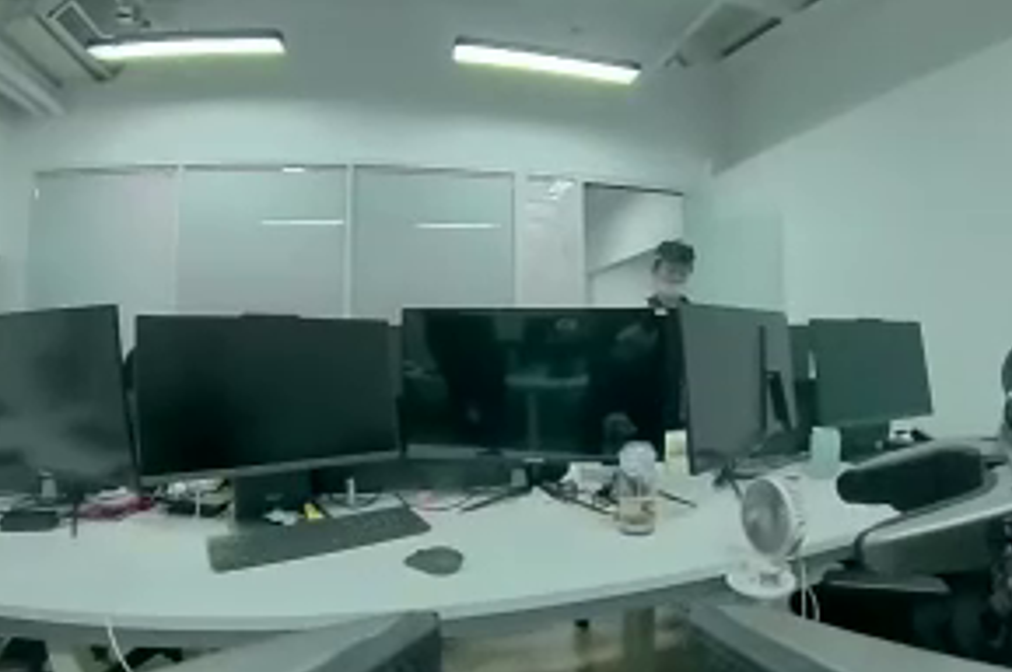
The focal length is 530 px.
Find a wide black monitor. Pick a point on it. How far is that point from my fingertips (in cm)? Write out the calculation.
Where the fingertips would meet: at (606, 595), depth ≈ 11.0 cm
Wide black monitor: at (551, 386), depth ≈ 121.5 cm
Ahead = object depth − fingertip depth = 121.5 − 11.0 = 110.5 cm
Right of the fingertips ≈ -5.3 cm
Down from the fingertips ≈ 2.3 cm
Distance = √(ahead² + right² + down²) = √(110.5² + (-5.3)² + 2.3²) = 110.7 cm
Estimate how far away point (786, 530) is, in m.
0.795
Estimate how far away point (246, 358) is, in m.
0.980
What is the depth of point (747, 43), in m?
3.918
